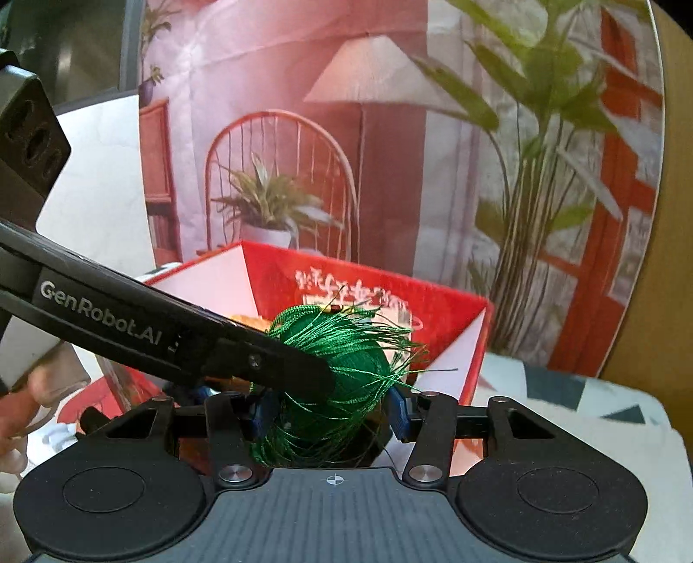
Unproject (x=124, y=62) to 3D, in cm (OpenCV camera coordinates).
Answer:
(-83.9, -97.0, 82.0)

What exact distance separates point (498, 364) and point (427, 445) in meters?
0.393

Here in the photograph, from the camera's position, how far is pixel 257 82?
0.530 metres

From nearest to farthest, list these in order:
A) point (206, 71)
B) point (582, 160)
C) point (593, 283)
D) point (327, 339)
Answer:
point (327, 339) → point (582, 160) → point (593, 283) → point (206, 71)

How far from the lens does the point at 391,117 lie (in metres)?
0.451

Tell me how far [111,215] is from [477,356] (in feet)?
4.124

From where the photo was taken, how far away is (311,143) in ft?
1.775

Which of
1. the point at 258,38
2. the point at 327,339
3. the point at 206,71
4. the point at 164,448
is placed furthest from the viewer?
the point at 206,71

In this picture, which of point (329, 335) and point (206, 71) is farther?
point (206, 71)

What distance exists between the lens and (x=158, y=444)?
61 mm

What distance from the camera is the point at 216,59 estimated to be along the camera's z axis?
0.542 m

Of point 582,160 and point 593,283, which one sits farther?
point 593,283

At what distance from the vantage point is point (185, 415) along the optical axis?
0.082m

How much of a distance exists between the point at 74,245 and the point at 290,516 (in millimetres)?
1352

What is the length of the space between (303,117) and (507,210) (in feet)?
1.272

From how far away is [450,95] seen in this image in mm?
390

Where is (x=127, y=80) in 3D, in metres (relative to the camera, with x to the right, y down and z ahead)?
(-0.820, -0.891, 0.871)

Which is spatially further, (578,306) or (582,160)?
(578,306)

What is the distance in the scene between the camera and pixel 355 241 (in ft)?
1.937

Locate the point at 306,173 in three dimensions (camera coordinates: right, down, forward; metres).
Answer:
(-0.048, -0.242, 0.573)

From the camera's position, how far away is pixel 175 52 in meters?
0.580

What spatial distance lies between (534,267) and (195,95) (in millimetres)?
804

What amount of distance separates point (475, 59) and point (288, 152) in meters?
0.381
